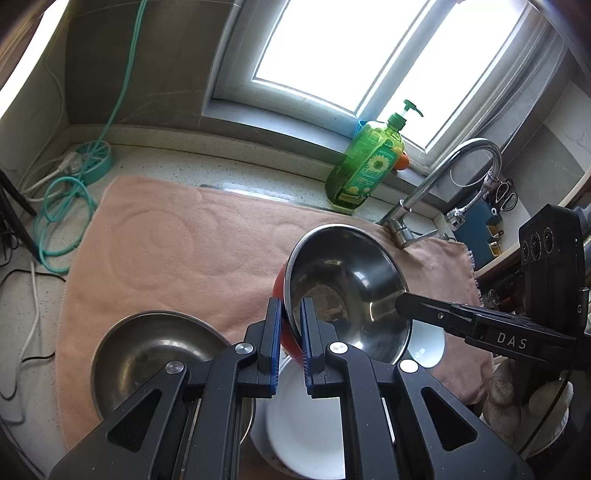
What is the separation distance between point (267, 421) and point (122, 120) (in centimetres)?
56.7

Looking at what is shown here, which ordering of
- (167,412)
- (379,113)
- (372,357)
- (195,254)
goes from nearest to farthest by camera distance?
(167,412)
(372,357)
(195,254)
(379,113)

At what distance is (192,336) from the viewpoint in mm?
176

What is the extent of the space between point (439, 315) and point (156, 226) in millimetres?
332

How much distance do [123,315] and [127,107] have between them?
1.325 feet

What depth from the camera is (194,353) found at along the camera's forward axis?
0.581 feet

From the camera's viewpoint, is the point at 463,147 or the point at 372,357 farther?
the point at 463,147

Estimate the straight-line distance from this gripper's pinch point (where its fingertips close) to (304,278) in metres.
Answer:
0.038

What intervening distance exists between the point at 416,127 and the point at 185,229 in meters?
0.757

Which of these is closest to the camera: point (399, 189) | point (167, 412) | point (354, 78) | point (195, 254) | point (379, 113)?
point (167, 412)

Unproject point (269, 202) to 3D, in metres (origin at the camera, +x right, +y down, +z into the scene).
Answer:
(-0.039, -0.074, 0.383)

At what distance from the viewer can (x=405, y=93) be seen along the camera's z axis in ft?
1.628

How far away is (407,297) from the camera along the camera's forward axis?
0.153m

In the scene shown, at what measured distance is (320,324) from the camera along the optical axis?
0.323ft

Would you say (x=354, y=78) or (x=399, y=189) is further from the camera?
(x=399, y=189)

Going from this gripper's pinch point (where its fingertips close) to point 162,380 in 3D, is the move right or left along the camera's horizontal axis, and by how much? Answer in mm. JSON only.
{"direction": "left", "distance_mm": 43}

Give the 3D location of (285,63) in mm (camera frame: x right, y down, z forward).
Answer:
(-15, -433, 411)

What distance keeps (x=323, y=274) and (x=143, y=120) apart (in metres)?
0.468

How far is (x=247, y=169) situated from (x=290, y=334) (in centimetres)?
41.4

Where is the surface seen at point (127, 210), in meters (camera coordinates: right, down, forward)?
(-0.237, -0.050, 0.263)

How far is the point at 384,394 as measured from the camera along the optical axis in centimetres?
6.5

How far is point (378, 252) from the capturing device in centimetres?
17.3

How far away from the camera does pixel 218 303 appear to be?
254 mm

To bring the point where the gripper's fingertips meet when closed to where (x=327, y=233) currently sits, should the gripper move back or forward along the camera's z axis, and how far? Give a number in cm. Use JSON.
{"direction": "forward", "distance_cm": 2.8}

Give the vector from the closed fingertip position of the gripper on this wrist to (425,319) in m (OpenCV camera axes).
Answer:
(0.098, 0.019, 0.008)

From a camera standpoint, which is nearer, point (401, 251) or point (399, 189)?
point (401, 251)

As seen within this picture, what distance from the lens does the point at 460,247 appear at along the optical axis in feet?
1.841
